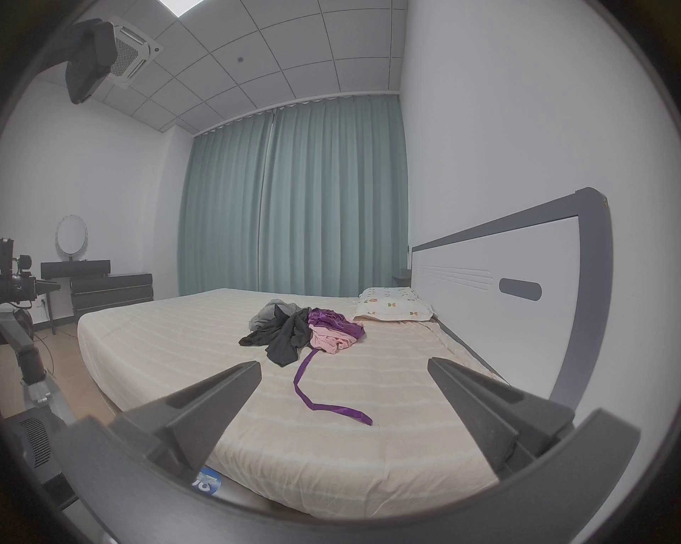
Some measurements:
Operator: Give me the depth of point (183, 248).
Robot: about 7.5 ft
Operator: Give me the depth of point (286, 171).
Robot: about 6.5 ft
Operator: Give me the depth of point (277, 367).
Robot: about 1.7 ft
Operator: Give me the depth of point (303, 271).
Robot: about 6.6 ft
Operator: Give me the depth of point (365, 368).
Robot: about 1.7 ft
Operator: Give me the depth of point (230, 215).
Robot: about 7.0 ft
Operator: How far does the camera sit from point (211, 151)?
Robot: about 7.1 ft
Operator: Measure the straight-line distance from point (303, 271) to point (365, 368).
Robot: about 5.3 ft
